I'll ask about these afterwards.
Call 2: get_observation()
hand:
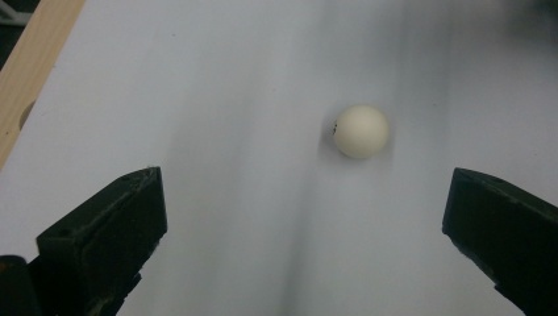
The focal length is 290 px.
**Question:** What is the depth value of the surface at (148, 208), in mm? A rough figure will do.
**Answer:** 76

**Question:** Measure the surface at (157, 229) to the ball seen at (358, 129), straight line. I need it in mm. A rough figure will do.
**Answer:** 153

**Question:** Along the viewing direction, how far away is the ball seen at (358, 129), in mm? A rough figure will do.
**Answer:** 197

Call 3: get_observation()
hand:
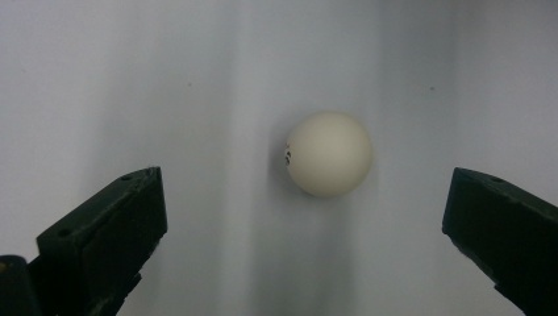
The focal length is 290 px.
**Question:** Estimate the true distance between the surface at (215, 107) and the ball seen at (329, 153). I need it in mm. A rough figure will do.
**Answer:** 78

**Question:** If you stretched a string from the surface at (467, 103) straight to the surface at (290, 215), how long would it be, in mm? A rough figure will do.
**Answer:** 115

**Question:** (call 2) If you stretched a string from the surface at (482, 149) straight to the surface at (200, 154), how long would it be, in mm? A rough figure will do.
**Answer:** 226

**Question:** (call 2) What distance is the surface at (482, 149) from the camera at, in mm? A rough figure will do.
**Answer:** 218

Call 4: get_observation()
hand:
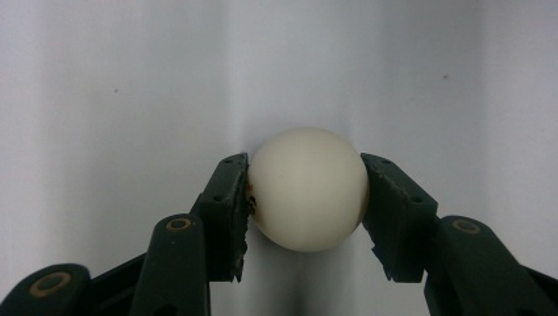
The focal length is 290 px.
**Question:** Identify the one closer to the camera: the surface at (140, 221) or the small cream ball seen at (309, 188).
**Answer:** small cream ball seen at (309, 188)

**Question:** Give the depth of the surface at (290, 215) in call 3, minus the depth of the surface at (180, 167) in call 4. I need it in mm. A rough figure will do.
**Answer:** 36

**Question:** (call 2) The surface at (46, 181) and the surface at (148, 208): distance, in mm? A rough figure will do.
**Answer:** 257

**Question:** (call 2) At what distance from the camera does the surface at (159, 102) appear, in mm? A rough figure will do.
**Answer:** 271

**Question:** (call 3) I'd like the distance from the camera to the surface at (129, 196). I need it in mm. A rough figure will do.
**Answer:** 70

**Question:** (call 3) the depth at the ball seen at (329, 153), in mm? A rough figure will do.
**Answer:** 119

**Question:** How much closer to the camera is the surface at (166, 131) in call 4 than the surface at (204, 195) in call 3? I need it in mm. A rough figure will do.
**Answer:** 39

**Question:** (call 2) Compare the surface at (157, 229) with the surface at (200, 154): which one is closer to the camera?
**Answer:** surface at (157, 229)

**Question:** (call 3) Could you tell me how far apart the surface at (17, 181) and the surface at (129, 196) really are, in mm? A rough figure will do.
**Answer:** 150

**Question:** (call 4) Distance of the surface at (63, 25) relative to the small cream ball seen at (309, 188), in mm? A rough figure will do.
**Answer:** 127

